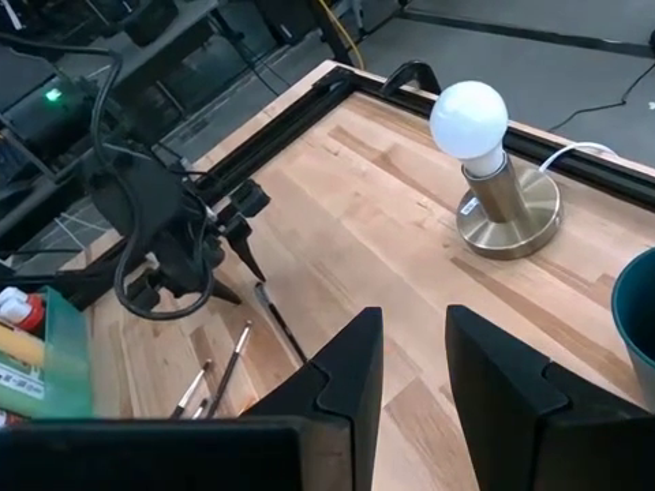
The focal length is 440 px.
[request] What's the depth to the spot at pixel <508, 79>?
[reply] 76.3 in
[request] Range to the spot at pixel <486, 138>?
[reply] 12.4 in
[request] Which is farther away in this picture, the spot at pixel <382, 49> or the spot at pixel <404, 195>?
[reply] The spot at pixel <382, 49>
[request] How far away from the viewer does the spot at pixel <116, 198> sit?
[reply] 14.2 in
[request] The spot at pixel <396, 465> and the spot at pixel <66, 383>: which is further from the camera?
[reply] The spot at pixel <66, 383>
